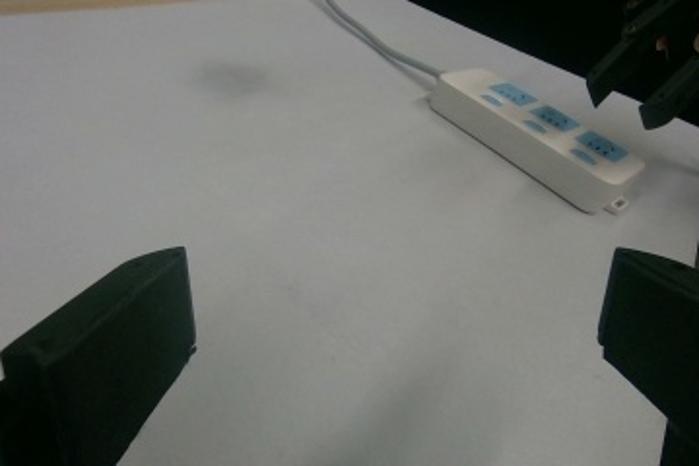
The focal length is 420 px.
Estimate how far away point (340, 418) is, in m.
0.16
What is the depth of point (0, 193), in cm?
20.3
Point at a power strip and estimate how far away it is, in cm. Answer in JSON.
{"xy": [585, 167], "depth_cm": 29.0}
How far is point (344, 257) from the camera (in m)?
0.22
